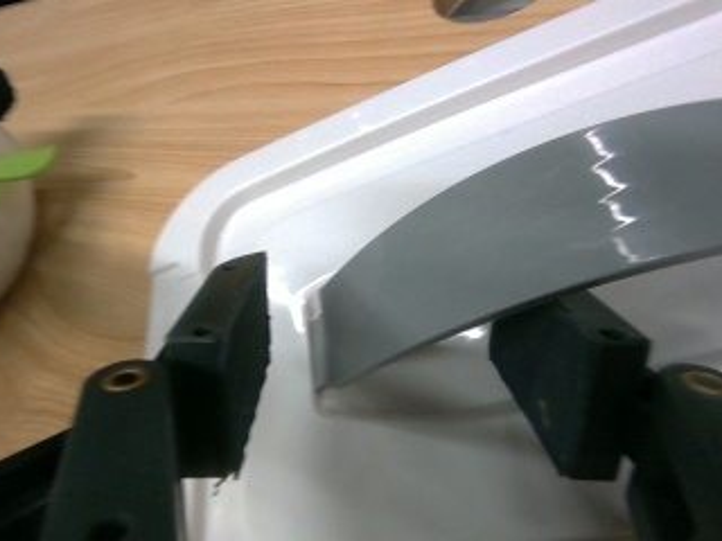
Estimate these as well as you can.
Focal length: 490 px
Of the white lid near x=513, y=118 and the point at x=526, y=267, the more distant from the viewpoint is the white lid near x=513, y=118.
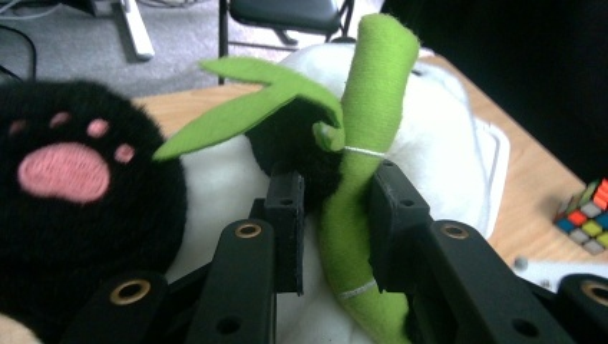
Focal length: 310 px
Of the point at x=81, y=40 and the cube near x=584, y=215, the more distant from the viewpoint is the point at x=81, y=40.
